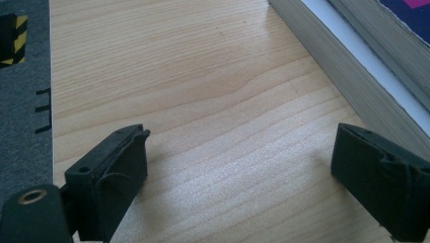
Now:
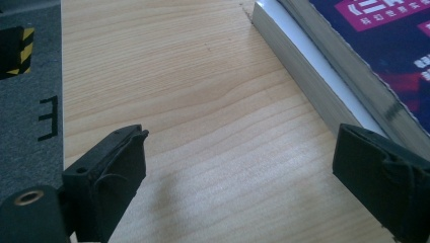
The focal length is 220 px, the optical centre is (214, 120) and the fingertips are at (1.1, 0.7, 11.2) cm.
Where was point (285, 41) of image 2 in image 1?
[314, 22]
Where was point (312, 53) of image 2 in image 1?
[349, 36]
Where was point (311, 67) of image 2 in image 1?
[348, 52]
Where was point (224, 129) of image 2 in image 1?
[243, 127]
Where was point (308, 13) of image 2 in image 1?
out of view
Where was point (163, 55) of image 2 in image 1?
[168, 40]
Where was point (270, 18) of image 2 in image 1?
out of view
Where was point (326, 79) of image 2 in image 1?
[368, 67]
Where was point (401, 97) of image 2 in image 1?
out of view
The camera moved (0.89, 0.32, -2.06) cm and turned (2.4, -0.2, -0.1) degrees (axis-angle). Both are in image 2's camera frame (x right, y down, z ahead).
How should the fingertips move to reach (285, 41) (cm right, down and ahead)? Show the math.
In image 1: (314, 22)
Lens distortion: small
Corrected for the turn = (314, 22) rotated by (-2.4, 0.2, 0.1) degrees = (313, 33)
Disparity in x = 313 - 285 = 28 px
Pixels from centre = 313 - 214 = 99 px
Depth = (focal length × move right - pixels from centre × move ahead) / disparity = (220 × 0.89 - 99 × (-2.06)) / 28 = (195.8 - (-203.94)) / 28 = 399.74 / 28 = 14.3 cm
Right of the camera = (x - centre x) × depth / focal length = (285 - 214) × 14.3 / 220 = 4.6 cm
Down from the camera = (y - centre y) × depth / focal length = (41 - 120) × 14.3 / 220 = -5.1 cm
From the fingertips = (right, down, depth) - fingertips = (4.6, -5.1, 14.3) - (1.1, 0.7, 11.2) = (3.5, -5.8, 3.1) cm
Between the fingers? no
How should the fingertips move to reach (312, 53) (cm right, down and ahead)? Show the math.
In image 1: (349, 36)
Lens distortion: small
Corrected for the turn = (349, 36) rotated by (-2.4, 0.2, 0.1) degrees = (348, 46)
Disparity in x = 348 - 312 = 36 px
Pixels from centre = 348 - 214 = 134 px
Depth = (focal length × move right - pixels from centre × move ahead) / disparity = (220 × 0.89 - 134 × (-2.06)) / 36 = (195.8 - (-276.04)) / 36 = 471.84 / 36 = 13.1 cm
Right of the camera = (x - centre x) × depth / focal length = (312 - 214) × 13.1 / 220 = 5.8 cm
Down from the camera = (y - centre y) × depth / focal length = (53 - 120) × 13.1 / 220 = -4.0 cm
From the fingertips = (right, down, depth) - fingertips = (5.8, -4.0, 13.1) - (1.1, 0.7, 11.2) = (4.7, -4.7, 1.9) cm
Between the fingers? no
